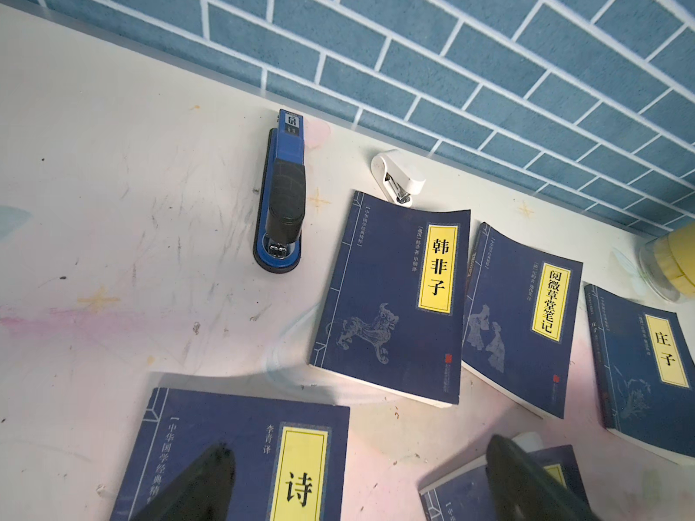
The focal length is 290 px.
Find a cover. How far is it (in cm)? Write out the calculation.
Location: (388, 341)
Endpoints: (382, 388), (413, 209)
Span in pixels = sqrt((413 - 382)^2 + (388 - 209)^2) = 182 px
Real span: about 17.7 cm
Distance = focal length * real span / span in pixels = 290 * 17.7 / 182 = 28.2 cm
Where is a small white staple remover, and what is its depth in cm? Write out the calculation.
Location: (399, 178)
Endpoints: (376, 155), (412, 195)
Span in pixels = sqrt((412 - 376)^2 + (195 - 155)^2) = 54 px
Real span: about 6.2 cm
Distance = focal length * real span / span in pixels = 290 * 6.2 / 54 = 33.3 cm
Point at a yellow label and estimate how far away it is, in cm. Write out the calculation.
Location: (440, 248)
Endpoints: (434, 311), (442, 226)
Span in pixels = sqrt((442 - 434)^2 + (311 - 226)^2) = 85 px
Real span: about 8.7 cm
Distance = focal length * real span / span in pixels = 290 * 8.7 / 85 = 29.7 cm
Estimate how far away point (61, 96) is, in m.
0.251
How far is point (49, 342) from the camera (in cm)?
18.7
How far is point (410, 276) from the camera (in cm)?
29.0
